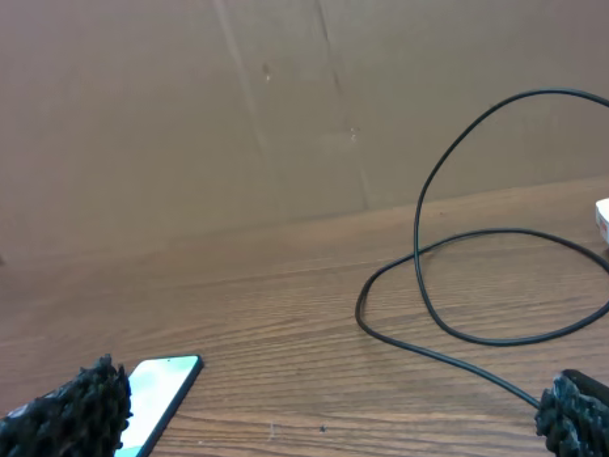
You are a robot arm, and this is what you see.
the phone left/right of gripper:
Left
camera depth of the phone:
40.5 centimeters
